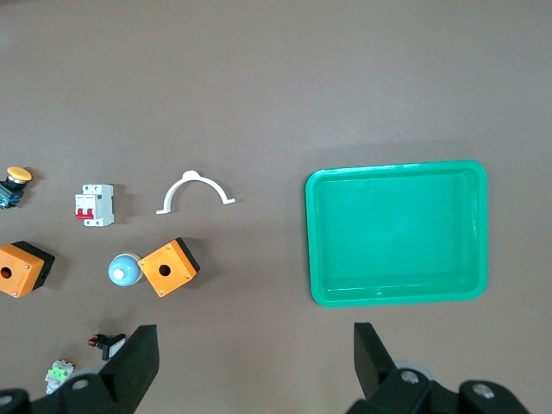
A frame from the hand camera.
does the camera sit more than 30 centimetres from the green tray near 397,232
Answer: Yes
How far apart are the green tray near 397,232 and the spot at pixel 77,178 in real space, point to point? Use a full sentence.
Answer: distance from the green tray near 397,232 to the spot at pixel 77,178 is roughly 63.5 centimetres
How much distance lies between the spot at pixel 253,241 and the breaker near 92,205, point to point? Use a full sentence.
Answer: A string stretched from the spot at pixel 253,241 to the breaker near 92,205 would measure 29.7 centimetres.
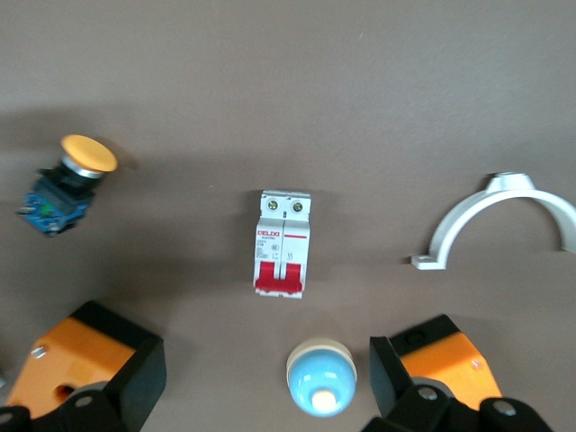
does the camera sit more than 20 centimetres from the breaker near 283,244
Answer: Yes
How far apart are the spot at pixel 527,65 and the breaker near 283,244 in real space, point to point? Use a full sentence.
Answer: distance from the spot at pixel 527,65 to the breaker near 283,244 is roughly 23.3 centimetres
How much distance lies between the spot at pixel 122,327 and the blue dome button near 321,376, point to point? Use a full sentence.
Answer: A string stretched from the spot at pixel 122,327 to the blue dome button near 321,376 would measure 18.1 centimetres.
